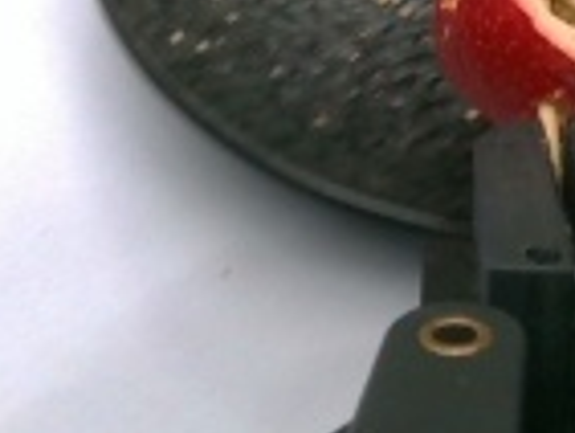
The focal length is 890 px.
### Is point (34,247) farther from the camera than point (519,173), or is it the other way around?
point (34,247)

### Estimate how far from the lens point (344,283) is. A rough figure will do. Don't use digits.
seven inches

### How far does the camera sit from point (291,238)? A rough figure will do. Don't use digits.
seven inches

